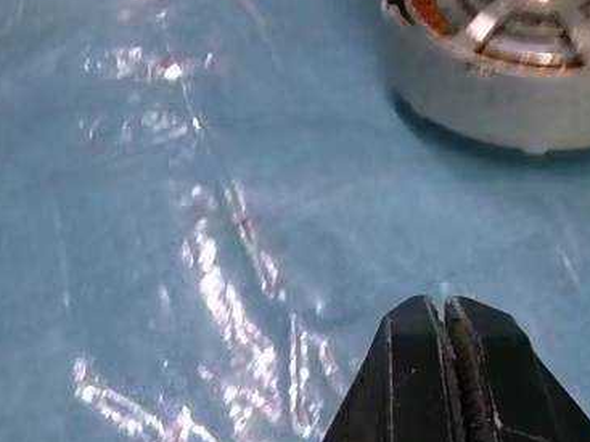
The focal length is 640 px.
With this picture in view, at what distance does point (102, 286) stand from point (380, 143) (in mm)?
88

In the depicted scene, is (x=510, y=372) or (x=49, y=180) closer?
(x=510, y=372)

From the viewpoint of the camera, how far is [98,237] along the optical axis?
7.27 inches

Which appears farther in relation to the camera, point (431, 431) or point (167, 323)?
point (167, 323)

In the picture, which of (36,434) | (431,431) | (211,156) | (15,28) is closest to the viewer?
(431,431)

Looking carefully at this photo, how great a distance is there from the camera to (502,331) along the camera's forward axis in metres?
0.078

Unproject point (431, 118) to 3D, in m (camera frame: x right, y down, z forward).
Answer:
(0.038, -0.029, 0.178)

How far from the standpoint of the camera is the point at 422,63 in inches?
6.67

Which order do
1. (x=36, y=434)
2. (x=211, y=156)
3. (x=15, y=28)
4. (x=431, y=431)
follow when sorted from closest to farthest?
(x=431, y=431) → (x=36, y=434) → (x=211, y=156) → (x=15, y=28)

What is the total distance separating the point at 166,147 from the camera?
0.659ft

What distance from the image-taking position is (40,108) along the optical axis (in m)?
0.220

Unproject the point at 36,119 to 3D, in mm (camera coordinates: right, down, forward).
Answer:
(-83, -32, 217)

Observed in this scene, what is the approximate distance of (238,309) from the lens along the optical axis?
160 millimetres

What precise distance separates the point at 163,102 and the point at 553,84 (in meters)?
0.122

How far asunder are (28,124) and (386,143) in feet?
0.379

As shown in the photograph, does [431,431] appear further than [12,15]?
No

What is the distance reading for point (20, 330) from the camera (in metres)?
0.169

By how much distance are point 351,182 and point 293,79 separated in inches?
1.96

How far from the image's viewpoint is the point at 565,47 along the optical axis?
0.163 meters

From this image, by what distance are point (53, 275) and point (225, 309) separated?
5.2 cm

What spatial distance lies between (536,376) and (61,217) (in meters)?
0.154

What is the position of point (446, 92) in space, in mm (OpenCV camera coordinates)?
(40, -34, 169)

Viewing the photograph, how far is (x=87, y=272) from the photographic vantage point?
17.8cm
